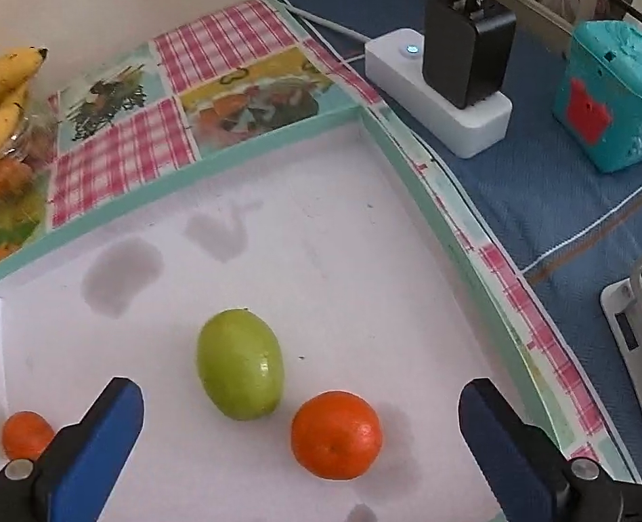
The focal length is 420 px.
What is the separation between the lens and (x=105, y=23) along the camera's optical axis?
34.0cm

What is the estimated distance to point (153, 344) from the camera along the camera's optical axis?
0.691 ft

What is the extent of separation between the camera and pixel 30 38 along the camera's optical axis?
30.7cm

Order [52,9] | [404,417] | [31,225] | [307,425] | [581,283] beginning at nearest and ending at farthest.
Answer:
[307,425] → [404,417] → [581,283] → [31,225] → [52,9]

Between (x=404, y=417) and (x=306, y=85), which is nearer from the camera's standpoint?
(x=404, y=417)

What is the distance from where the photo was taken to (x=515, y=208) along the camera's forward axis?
230mm

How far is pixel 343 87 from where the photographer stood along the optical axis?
0.285 m

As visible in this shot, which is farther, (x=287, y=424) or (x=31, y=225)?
(x=31, y=225)

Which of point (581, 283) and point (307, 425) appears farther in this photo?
point (581, 283)

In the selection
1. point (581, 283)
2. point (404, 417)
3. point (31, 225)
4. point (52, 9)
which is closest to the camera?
point (404, 417)

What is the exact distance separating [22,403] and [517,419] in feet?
0.868

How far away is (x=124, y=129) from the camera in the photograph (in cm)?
31.3

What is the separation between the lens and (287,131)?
0.232m

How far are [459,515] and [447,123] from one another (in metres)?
0.223

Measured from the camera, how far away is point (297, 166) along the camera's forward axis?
0.824ft

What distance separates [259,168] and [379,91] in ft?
0.386

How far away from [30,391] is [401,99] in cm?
31.6

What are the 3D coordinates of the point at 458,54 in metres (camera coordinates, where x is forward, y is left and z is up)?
(0.206, -0.079, 0.116)

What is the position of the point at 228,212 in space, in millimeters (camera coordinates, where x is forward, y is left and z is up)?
(243, 55, 29)

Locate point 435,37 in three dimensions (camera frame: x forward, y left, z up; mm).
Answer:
(213, -68, 131)

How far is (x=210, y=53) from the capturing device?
0.345 meters

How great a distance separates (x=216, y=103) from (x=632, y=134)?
30.2 cm

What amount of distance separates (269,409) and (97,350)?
4.50 inches
